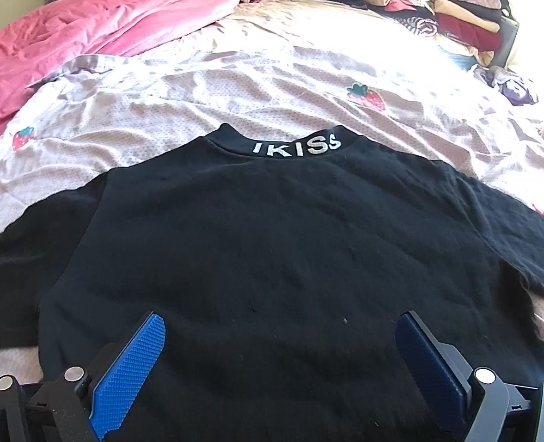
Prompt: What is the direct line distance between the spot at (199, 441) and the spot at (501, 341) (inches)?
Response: 9

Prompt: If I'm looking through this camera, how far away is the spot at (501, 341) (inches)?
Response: 6

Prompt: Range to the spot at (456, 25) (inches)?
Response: 43

